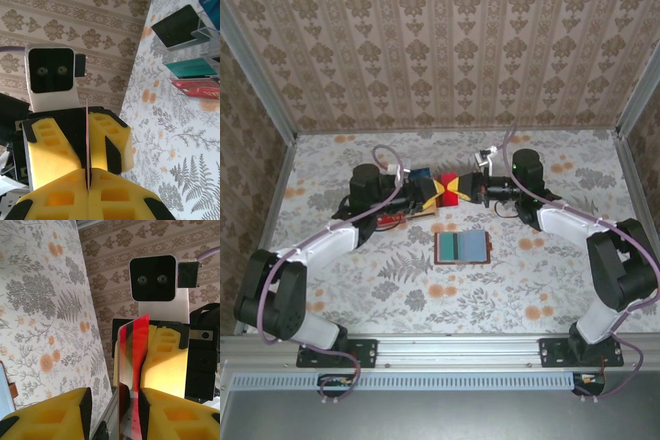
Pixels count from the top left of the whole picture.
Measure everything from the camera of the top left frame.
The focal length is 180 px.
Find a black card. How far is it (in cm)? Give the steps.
Location: (176, 26)
Endpoints: (170, 14), (186, 41)
Size in the image = √((186 - 170)² + (41 - 14)²) = 31 px
Physical size ≈ 4.5 cm
Depth = focal length · physical size / size in the image = 180 · 4.5 / 31 = 26.1 cm
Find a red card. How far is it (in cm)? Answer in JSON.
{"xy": [200, 87], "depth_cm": 27.2}
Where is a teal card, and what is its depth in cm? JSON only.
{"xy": [192, 69], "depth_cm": 27.4}
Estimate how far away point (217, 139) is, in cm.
27.4
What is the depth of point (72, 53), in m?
0.17
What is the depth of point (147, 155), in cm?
45.4
